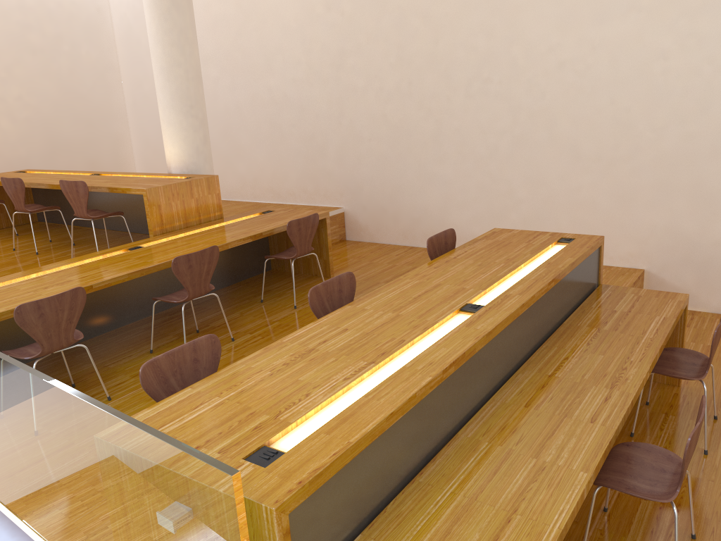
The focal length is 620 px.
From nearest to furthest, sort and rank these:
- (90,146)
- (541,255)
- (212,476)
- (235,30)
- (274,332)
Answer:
(212,476), (541,255), (274,332), (235,30), (90,146)

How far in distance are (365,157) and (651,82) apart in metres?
2.84

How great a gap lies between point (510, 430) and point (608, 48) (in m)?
3.83

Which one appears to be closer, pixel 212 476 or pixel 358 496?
pixel 212 476

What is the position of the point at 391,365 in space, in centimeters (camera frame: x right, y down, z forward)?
(12, 37, 241)

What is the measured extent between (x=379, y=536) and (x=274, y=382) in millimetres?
664

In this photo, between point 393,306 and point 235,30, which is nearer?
point 393,306

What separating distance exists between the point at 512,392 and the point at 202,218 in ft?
11.3

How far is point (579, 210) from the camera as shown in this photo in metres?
5.51

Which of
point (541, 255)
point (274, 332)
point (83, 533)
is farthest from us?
point (274, 332)

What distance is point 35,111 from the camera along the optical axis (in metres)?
7.70

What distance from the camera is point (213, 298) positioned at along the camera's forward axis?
5.30 metres

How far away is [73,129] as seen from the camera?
8122mm

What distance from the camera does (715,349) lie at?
125 inches

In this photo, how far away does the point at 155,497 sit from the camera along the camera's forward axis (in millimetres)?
1719

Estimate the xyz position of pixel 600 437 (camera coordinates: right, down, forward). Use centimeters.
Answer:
(91, 63, 236)

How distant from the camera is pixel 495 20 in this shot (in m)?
5.50

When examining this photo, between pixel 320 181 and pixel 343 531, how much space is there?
5527 mm

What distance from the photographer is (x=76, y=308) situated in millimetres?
3348

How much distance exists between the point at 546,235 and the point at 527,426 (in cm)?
199

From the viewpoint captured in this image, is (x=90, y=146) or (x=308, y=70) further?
(x=90, y=146)

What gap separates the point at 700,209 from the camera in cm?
497

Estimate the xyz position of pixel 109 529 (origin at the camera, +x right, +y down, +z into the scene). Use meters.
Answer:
(-0.80, 0.82, 1.99)
